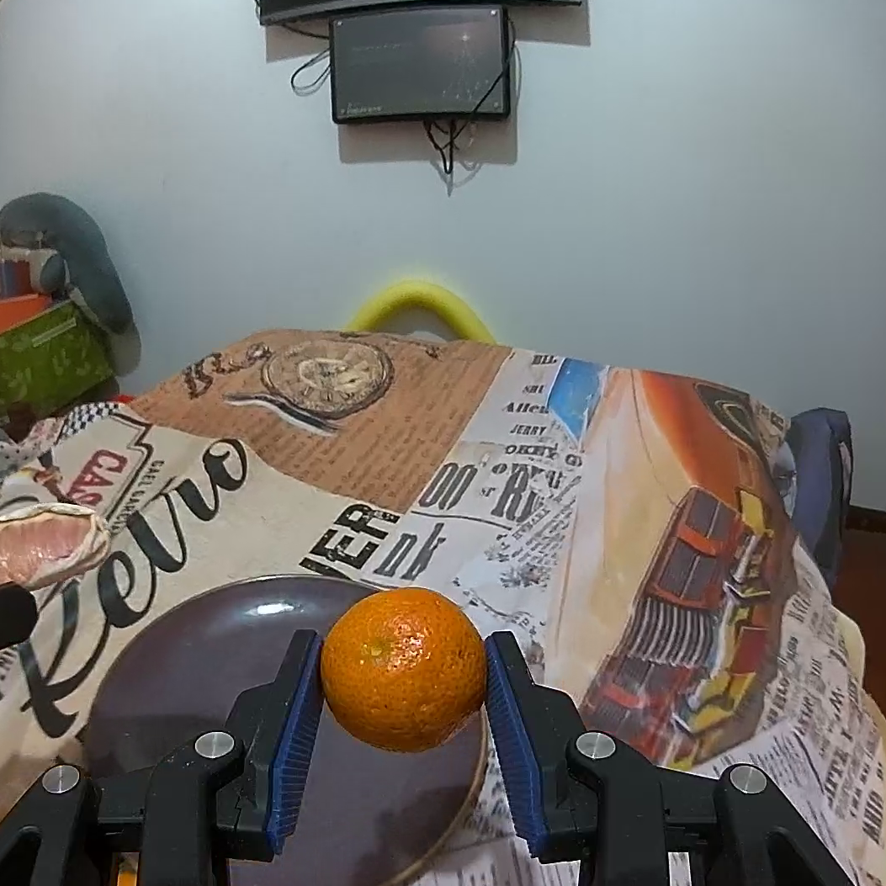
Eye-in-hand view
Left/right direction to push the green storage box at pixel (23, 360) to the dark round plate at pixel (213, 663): right.
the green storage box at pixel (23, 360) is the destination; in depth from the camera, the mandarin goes farther
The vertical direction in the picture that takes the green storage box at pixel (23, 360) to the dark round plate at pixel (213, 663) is down.
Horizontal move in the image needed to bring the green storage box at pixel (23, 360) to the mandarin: right.
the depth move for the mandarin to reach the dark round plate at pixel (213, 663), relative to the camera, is farther
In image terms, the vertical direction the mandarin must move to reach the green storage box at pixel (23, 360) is up.
